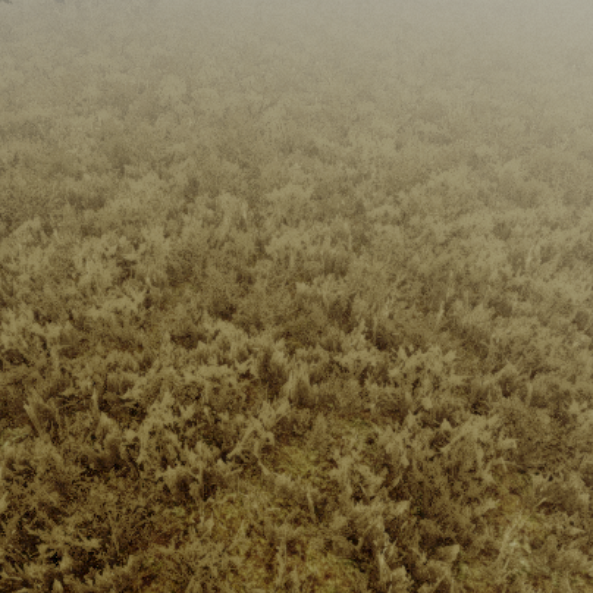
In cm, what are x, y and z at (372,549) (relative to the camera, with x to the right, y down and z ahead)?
(52, 178, 329)

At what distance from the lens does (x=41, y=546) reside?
105 inches

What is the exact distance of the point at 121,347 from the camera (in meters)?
4.66

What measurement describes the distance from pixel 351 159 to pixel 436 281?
3543 mm

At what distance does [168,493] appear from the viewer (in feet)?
11.0

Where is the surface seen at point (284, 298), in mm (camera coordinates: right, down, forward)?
(-145, 30, 4829)

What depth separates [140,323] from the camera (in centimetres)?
471

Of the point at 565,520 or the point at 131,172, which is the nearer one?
the point at 565,520

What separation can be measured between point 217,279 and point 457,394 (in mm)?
2626

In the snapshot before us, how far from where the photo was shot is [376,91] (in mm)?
11778

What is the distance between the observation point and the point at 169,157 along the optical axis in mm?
7889

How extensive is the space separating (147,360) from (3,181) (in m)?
3.73

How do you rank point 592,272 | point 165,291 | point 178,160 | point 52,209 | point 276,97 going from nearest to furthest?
1. point 165,291
2. point 592,272
3. point 52,209
4. point 178,160
5. point 276,97

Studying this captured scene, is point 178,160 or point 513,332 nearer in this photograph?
point 513,332

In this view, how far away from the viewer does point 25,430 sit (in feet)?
12.4

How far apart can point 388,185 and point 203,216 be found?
276 cm

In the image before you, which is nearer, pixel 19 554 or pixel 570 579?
pixel 19 554

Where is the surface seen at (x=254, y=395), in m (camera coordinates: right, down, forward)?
(-0.40, 0.92, 4.30)

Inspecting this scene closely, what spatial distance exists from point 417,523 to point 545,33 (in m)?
20.1

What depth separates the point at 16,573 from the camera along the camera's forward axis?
2.68m

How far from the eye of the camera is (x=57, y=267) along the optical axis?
4998 mm

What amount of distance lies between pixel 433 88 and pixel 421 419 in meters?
9.77

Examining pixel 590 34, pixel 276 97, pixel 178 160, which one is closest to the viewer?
pixel 178 160
